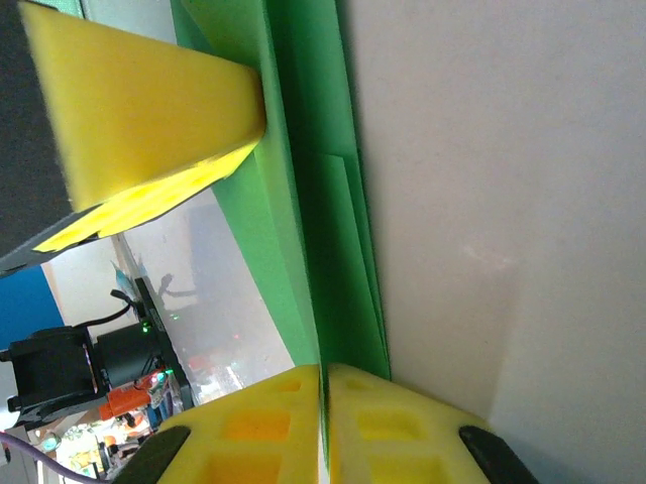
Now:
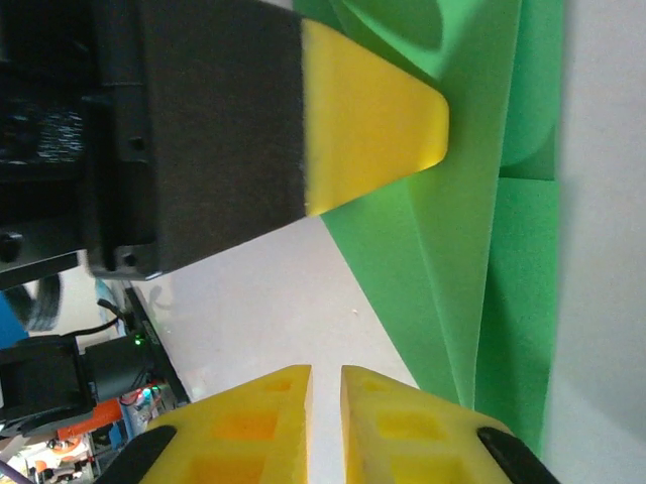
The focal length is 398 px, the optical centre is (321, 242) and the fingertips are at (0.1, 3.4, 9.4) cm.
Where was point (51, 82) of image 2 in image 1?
out of view
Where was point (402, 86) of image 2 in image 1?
[168, 59]
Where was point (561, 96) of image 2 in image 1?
[343, 48]
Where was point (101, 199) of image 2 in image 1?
out of view
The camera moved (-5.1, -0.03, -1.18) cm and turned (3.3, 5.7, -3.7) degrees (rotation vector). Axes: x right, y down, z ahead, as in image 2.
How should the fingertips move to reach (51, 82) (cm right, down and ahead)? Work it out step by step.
Match in image 1: out of view, so can't triangulate
Depth by eye ≈ 7.4 cm
Right of the camera = (x − centre x) × depth ÷ focal length = (51 − 321) × 7.4 ÷ 398 = -5.0 cm
Down from the camera = (y − centre y) × depth ÷ focal length = (82 − 242) × 7.4 ÷ 398 = -3.0 cm
From the fingertips = (right, down, depth) − fingertips = (-5.0, -3.0, 7.4) − (0.1, 3.4, 9.4) = (-5.1, -6.4, -2.0) cm
Between the fingers? no
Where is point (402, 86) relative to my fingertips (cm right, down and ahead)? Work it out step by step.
Match in image 1: (168, 59)
Lens distortion: small
With the camera's turn undone = (168, 59) rotated by (-3.3, -5.7, 3.7) degrees = (137, 68)
Disparity in x = 137 − 402 = -265 px
Pixels from centre = 137 − 321 = -184 px
Depth = (focal length × move right − pixels from centre × move ahead) ÷ disparity = (398 × (-5.1) − (-184) × (-1.18)) ÷ (-265) = (-2029.8 − 217.12) ÷ (-265) = -2246.92 ÷ (-265) = 8.5 cm
Right of the camera = (x − centre x) × depth ÷ focal length = (402 − 321) × 8.5 ÷ 398 = 1.7 cm
Down from the camera = (y − centre y) × depth ÷ focal length = (86 − 242) × 8.5 ÷ 398 = -3.3 cm
From the fingertips = (right, down, depth) − fingertips = (1.7, -3.3, 8.5) − (0.1, 3.4, 9.4) = (1.6, -6.7, -0.9) cm
Between the fingers? no
